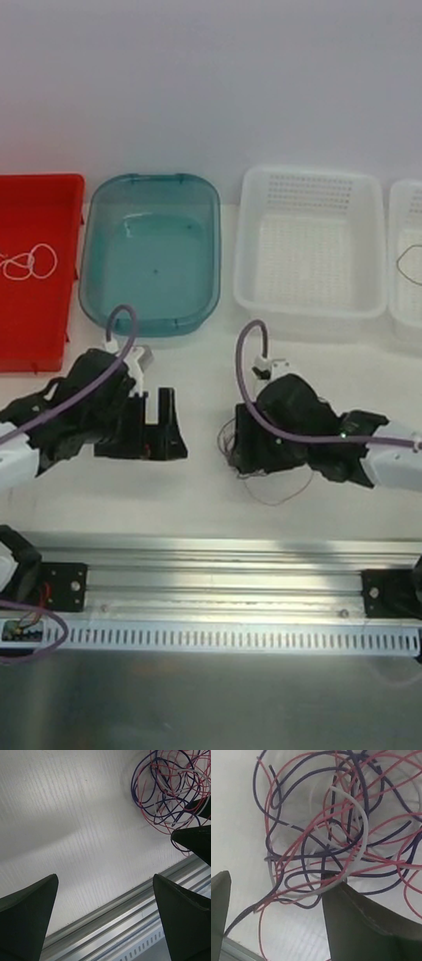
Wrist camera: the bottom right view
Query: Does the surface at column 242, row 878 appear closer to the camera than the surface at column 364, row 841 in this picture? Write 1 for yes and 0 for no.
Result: 0
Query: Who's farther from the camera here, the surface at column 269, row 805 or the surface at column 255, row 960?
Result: the surface at column 255, row 960
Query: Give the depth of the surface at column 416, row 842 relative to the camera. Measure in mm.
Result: ~174 mm
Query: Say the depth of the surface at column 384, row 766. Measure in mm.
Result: ~165 mm
